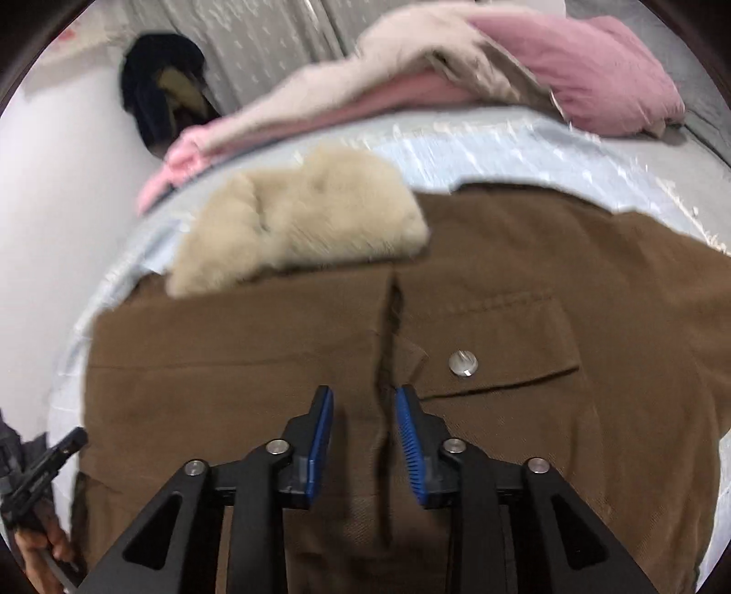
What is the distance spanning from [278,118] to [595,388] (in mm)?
716

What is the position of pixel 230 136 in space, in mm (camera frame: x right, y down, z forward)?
(-347, -458, 546)

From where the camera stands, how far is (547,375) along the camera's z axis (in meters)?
0.115

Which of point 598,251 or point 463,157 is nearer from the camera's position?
point 598,251

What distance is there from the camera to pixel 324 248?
0.203 m

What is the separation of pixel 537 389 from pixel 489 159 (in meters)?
0.294

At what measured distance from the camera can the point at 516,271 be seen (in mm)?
157

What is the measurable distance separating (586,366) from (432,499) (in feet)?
0.366

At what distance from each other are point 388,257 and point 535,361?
0.387ft

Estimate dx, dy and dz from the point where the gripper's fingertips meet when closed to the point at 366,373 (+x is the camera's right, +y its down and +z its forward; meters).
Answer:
(-0.001, -0.010, 0.004)

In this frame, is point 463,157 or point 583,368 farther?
point 463,157

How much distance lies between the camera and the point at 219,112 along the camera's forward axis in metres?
1.364

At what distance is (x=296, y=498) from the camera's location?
0.204ft

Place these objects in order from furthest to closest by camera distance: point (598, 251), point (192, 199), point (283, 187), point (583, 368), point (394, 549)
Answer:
point (192, 199)
point (283, 187)
point (598, 251)
point (583, 368)
point (394, 549)

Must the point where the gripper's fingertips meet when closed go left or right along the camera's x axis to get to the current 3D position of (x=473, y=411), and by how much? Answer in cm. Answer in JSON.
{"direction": "right", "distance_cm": 4.7}

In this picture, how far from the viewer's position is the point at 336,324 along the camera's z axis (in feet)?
0.507

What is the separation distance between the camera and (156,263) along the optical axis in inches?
14.16

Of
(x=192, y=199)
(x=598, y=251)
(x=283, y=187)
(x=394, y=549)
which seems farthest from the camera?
(x=192, y=199)

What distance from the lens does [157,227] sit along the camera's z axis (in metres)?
0.477

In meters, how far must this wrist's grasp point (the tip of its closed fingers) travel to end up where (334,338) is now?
0.038

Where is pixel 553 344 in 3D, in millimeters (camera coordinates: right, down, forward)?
(97, 14, 123)

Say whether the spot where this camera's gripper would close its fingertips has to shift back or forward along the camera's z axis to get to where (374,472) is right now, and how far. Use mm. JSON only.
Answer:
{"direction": "back", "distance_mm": 24}

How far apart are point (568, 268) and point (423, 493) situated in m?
0.165

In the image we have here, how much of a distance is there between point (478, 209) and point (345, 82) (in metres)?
0.517

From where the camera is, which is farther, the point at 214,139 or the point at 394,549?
the point at 214,139

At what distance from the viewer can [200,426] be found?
137mm

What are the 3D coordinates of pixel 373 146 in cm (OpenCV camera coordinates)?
(0.9, -26.3, 37.7)
